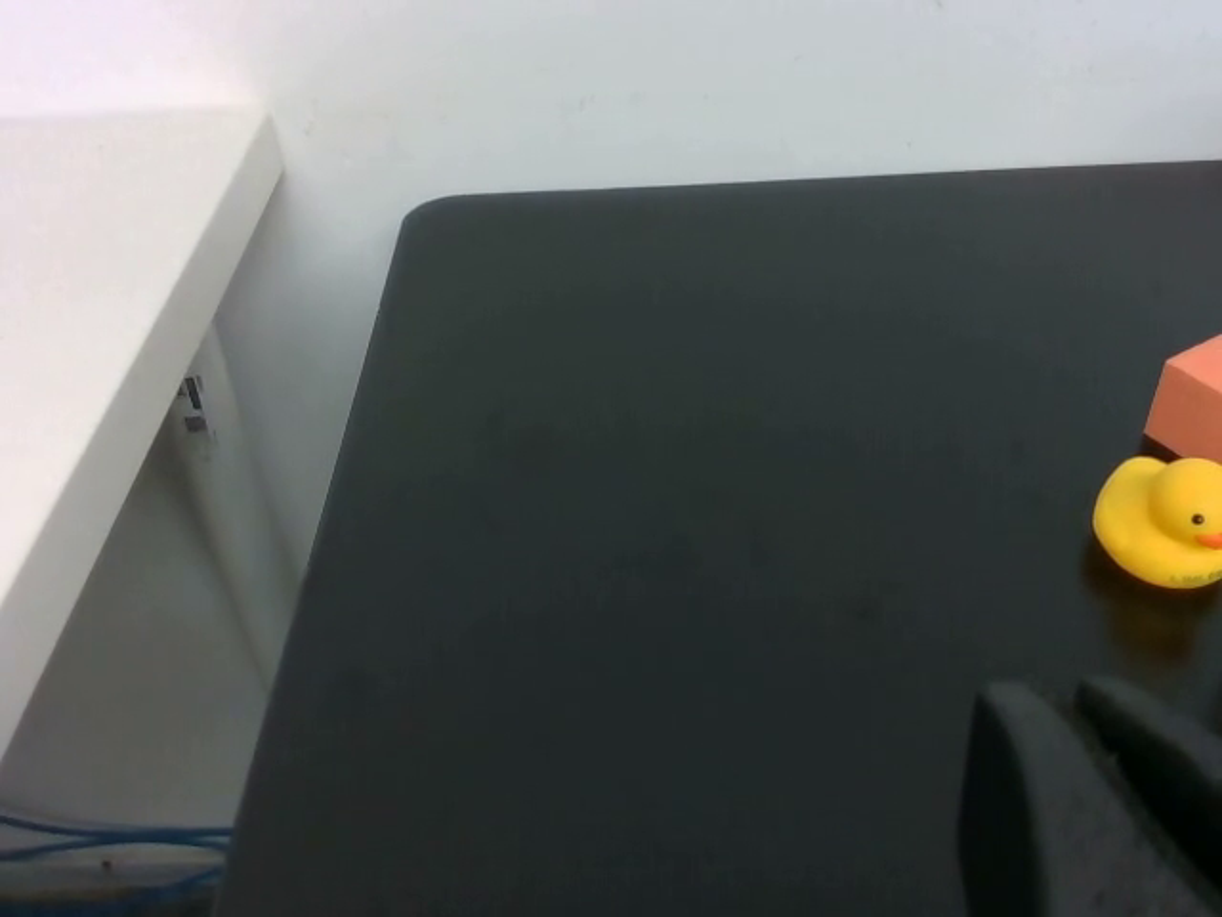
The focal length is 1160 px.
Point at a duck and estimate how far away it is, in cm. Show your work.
Pixel: (1156, 507)
Edge pixels: (1157, 459), (1157, 585)
Span in pixels = 585 - 459 = 126 px
Physical span ≈ 5.0 cm
Distance = focal length × physical span / span in pixels = 1160 × 5.0 / 126 = 46.0 cm
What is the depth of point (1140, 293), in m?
0.588
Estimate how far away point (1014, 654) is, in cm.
40.8
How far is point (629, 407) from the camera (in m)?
0.533
